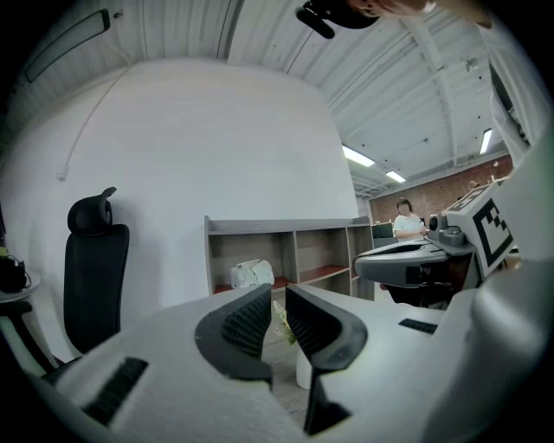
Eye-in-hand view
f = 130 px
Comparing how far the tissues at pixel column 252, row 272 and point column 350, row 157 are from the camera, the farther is point column 350, row 157.
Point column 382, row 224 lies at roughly 7.8 ft from the camera.
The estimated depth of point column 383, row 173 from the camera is 10.6 ft.
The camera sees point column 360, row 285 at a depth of 2.5 ft.
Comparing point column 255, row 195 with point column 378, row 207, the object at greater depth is point column 378, row 207.
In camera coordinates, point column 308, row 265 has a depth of 2.1 ft.
